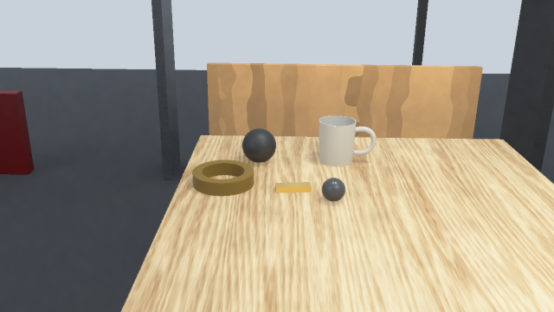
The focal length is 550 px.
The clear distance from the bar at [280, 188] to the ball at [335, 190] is 29 mm.
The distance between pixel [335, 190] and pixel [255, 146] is 213 mm.
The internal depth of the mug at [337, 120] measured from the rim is 81 mm.
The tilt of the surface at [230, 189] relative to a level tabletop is 90 degrees.
